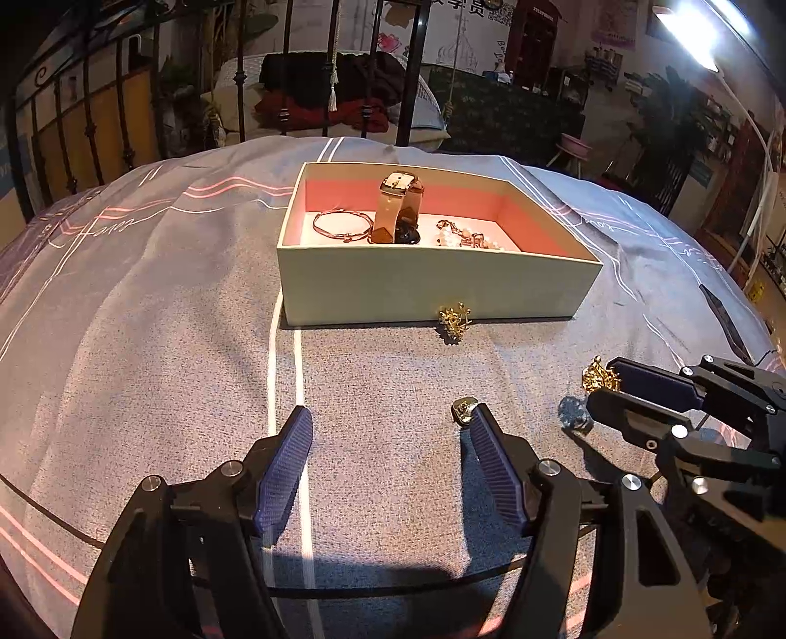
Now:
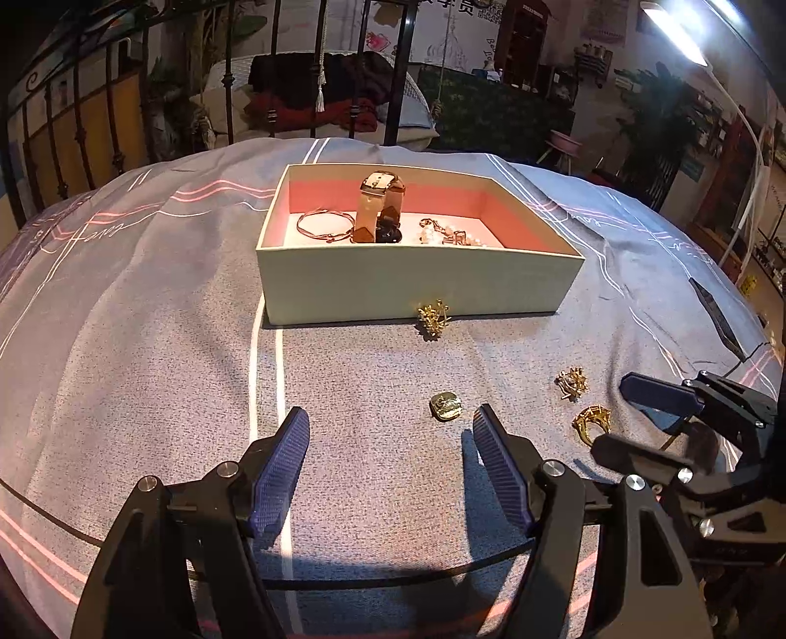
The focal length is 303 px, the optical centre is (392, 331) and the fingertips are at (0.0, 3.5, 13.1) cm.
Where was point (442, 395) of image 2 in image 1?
[464, 400]
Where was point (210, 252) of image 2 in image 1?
[224, 250]
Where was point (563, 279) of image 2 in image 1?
[580, 285]
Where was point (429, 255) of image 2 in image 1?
[448, 258]
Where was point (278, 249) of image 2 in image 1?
[298, 248]
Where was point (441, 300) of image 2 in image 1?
[463, 303]
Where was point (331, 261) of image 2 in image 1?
[351, 261]
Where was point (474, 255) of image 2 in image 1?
[492, 258]
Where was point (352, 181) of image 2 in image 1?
[370, 180]
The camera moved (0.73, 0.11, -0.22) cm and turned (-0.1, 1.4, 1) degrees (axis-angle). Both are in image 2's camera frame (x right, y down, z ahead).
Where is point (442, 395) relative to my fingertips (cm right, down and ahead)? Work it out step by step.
Same point in image 1: (464, 400)
Lens distortion: too large to triangulate
Depth ~ 13.9 cm
Right of the camera = (x - centre x) * depth / focal length = (442 - 392) * 13.9 / 303 = 2.3 cm
Down from the camera = (y - centre y) * depth / focal length = (395 - 331) * 13.9 / 303 = 2.9 cm
Offset = (right, down, depth) - fingertips = (2.3, 2.9, 13.9) - (0.0, 3.5, 13.1) = (2.3, -0.6, 0.8) cm
Would closing now pinch that exact spot? maybe
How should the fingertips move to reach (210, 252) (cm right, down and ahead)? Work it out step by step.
Same point in image 1: (224, 250)
Lens distortion: too large to triangulate
Depth ~ 18.9 cm
Right of the camera ~ -13.5 cm
Down from the camera ~ -5.8 cm
Offset = (right, down, depth) - fingertips = (-13.5, -5.8, 18.9) - (0.0, 3.5, 13.1) = (-13.5, -9.3, 5.8) cm
Would closing now pinch that exact spot? no
